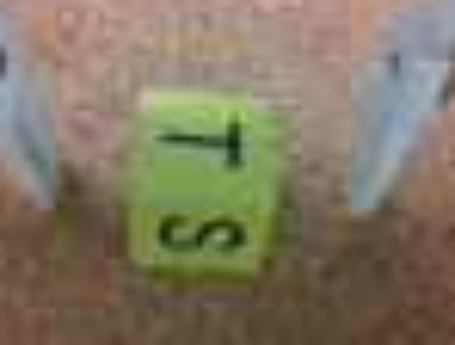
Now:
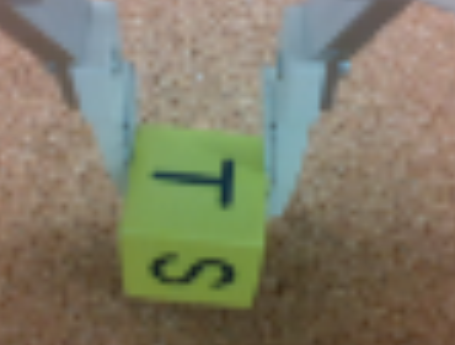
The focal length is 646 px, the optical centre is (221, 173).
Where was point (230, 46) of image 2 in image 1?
[263, 28]
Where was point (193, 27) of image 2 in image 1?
[224, 9]
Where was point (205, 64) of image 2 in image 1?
[237, 46]
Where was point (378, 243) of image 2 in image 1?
[429, 227]
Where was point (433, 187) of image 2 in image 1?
out of view
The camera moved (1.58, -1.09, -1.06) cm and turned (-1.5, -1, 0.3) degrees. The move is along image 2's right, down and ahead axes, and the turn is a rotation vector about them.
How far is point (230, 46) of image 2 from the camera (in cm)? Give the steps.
Same point in image 1: (263, 28)
Lens distortion: small
Corrected for the turn = (263, 28) rotated by (1.5, 1, -0.3) degrees = (274, 10)
Shift in x = 274 - 230 = 44 px
Pixels from centre = 274 - 221 = 53 px
Depth = (focal length · move right - pixels from centre · move ahead) / shift = (646 · 1.58 - 53 · (-1.06)) / 44 = (1020.68 - (-56.18)) / 44 = 1076.86 / 44 = 24.5 cm
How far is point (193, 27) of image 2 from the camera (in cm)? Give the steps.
Same point in image 1: (224, 9)
Lens distortion: small
Corrected for the turn = (224, 9) rotated by (1.5, 1, -0.3) degrees = (234, -9)
Shift in x = 234 - 193 = 41 px
Pixels from centre = 234 - 221 = 13 px
Depth = (focal length · move right - pixels from centre · move ahead) / shift = (646 · 1.58 - 13 · (-1.06)) / 41 = (1020.68 - (-13.78)) / 41 = 1034.46 / 41 = 25.2 cm
